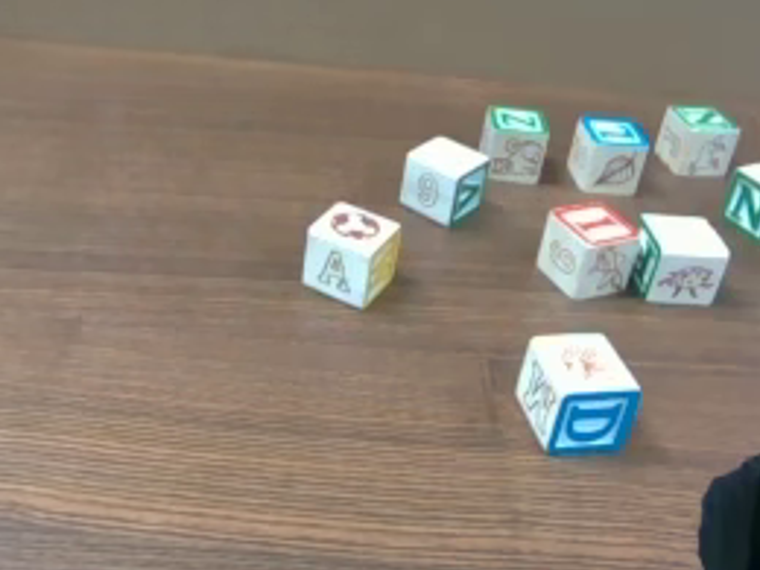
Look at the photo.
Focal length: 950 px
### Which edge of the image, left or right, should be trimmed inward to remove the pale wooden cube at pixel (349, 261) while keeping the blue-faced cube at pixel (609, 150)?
left

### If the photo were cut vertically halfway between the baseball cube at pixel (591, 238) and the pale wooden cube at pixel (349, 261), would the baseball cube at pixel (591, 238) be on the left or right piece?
right

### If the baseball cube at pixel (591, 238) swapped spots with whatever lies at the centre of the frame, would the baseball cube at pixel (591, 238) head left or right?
left

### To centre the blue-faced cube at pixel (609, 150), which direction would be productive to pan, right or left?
right

